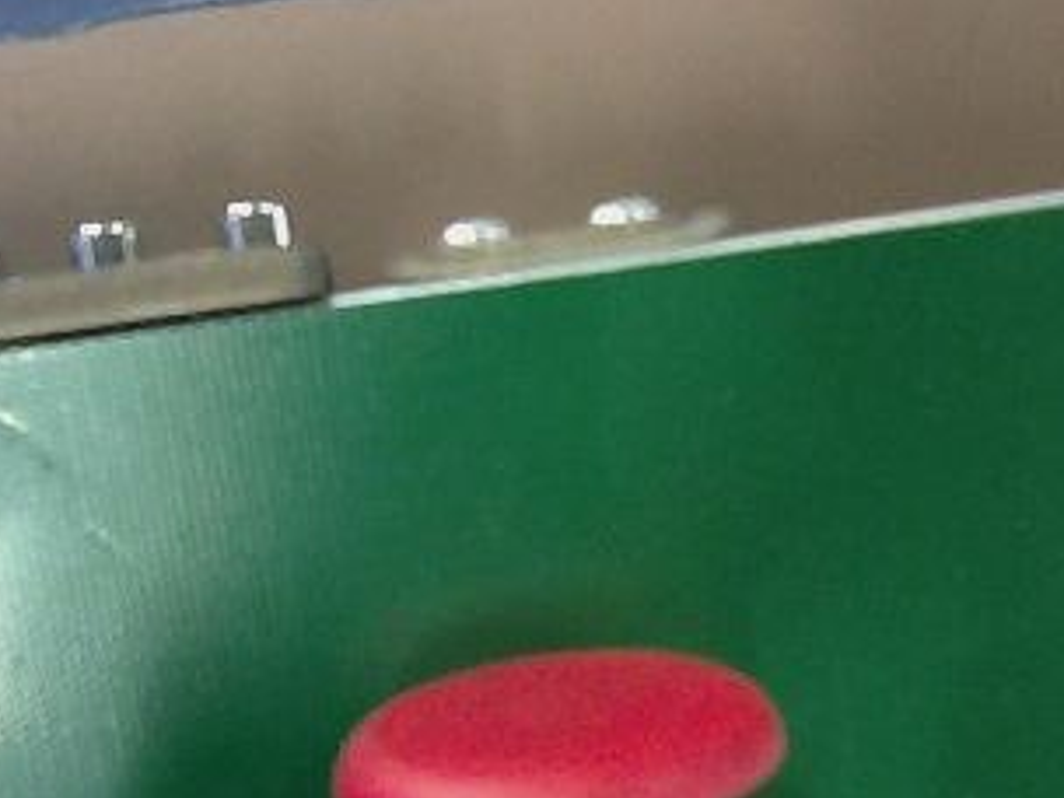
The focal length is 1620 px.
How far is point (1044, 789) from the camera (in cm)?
16.1
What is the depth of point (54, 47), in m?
0.210
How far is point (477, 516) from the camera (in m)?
0.156
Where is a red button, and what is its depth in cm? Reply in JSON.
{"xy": [586, 764], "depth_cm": 13.9}
